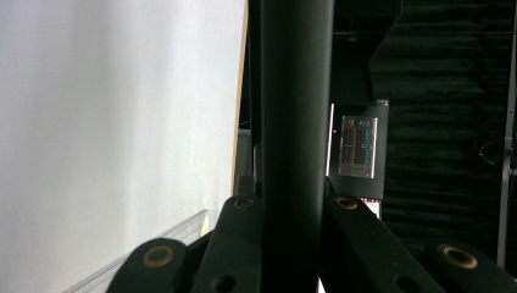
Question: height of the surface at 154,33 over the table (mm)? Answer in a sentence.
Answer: Relative to the table, the height of the surface at 154,33 is 0 mm.

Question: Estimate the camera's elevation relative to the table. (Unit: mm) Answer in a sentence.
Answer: The camera is 125 mm above the table.

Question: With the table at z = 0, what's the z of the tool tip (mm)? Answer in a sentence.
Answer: The fingertips are 111 mm off the table.

